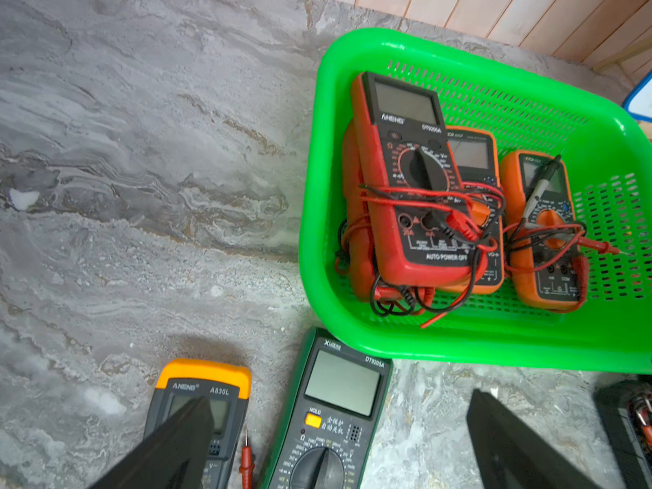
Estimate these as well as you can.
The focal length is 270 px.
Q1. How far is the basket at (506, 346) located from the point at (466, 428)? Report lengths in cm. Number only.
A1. 12.8

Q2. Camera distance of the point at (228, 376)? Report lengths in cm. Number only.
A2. 21.7

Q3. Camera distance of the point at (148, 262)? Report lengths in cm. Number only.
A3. 25.6

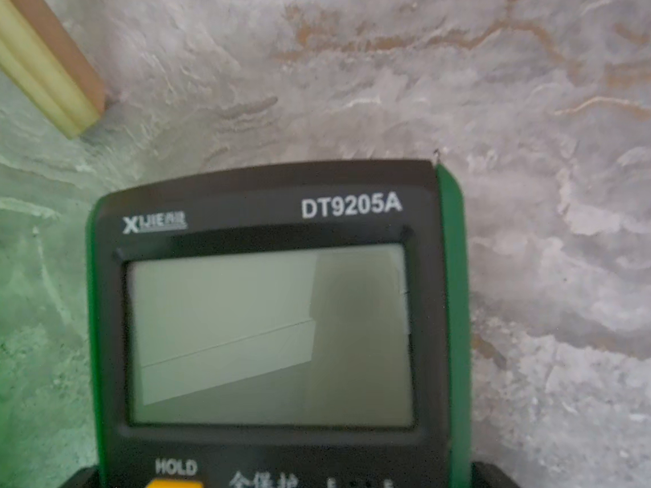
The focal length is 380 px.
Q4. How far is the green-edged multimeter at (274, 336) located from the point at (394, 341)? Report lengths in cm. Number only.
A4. 2.5

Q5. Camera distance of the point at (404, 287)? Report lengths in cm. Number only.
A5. 7.8

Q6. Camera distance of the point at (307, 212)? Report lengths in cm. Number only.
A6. 8.0

